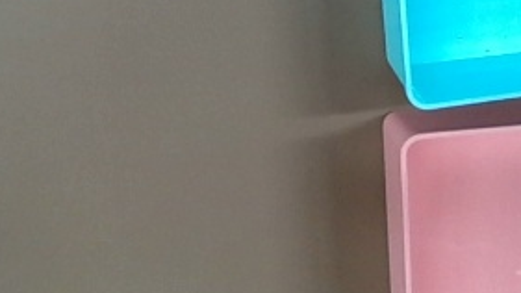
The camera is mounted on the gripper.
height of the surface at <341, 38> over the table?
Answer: ~0.0 cm.
